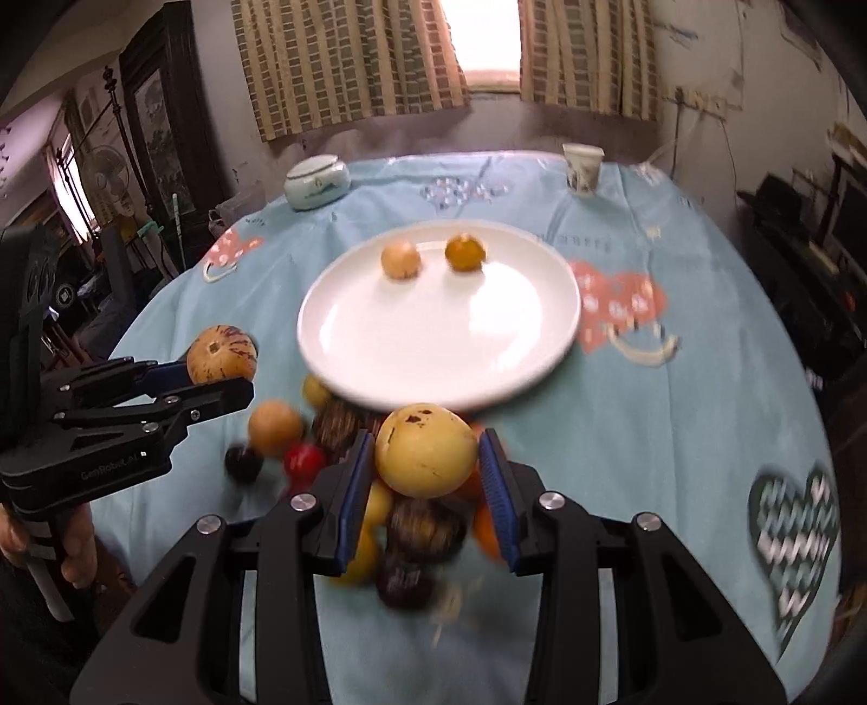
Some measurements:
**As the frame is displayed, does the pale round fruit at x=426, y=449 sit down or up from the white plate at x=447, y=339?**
Down.

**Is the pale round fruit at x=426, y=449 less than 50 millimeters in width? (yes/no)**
Yes.

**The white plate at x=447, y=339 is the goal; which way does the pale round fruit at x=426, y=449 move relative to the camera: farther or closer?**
Farther.

